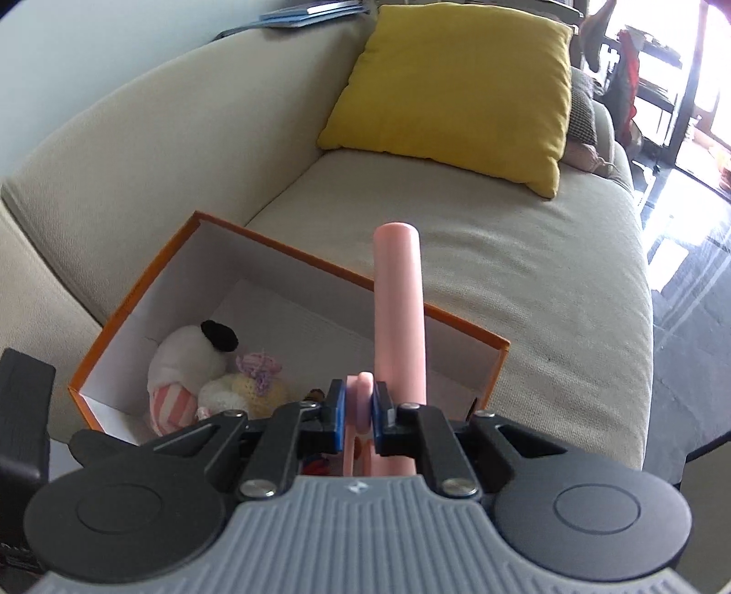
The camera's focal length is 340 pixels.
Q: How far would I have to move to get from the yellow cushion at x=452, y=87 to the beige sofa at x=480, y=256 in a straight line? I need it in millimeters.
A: 348 mm.
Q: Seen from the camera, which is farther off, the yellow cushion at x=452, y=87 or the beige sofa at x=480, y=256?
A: The yellow cushion.
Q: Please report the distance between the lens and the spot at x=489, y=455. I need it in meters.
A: 0.069 m.
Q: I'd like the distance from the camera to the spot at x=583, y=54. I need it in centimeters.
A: 85.7 cm.
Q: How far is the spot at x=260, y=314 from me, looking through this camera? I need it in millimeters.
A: 351 mm.
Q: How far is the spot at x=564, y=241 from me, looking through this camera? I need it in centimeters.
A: 40.3 cm.
